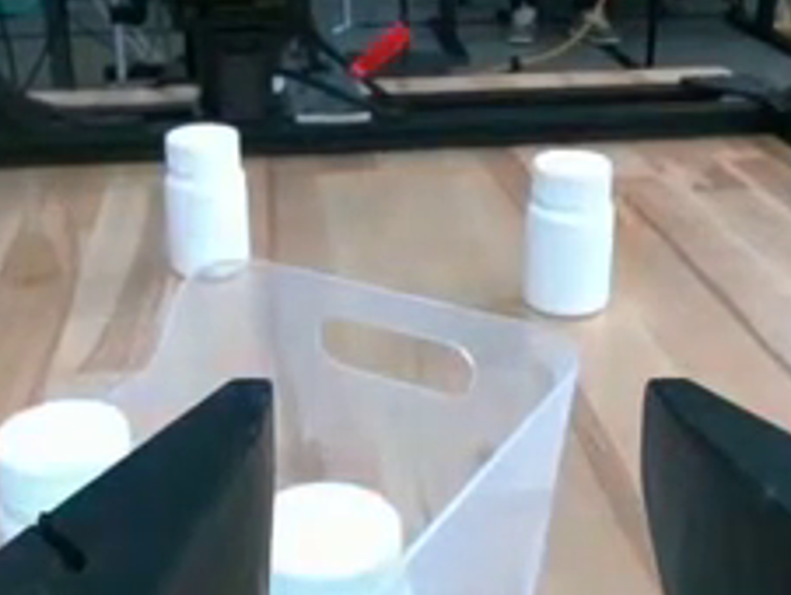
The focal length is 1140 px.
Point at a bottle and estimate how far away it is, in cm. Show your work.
Position in the image: (572, 180)
Opposite edges: (570, 152), (570, 316)
Apparent size = 316 - 152 = 164 px
True size: about 7.7 cm
Distance from the camera = focal length * true size / apparent size = 1140 * 7.7 / 164 = 53.5 cm
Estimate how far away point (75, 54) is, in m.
1.686
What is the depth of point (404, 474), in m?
0.391
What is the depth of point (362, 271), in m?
0.579
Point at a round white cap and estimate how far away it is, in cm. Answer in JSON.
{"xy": [57, 442], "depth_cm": 29.5}
